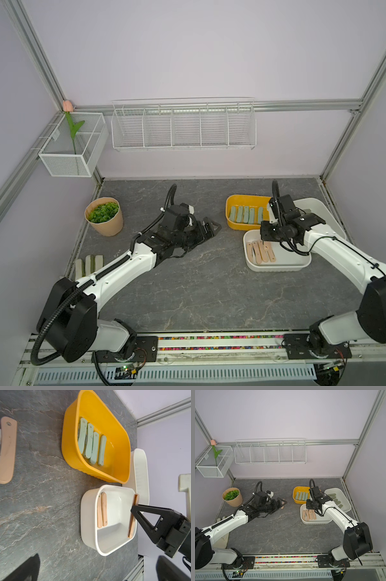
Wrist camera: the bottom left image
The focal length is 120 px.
In the end effector frame, the vertical misalignment between the approach axis and the loose knife @ <5, 451> is six centimetres up.
Laterally, the loose knife @ <5, 451> lies away from the gripper tips by fourteen centimetres left.
Measured along the approach axis, the fingertips are short of the loose knife @ <5, 451> by thirteen centimetres.
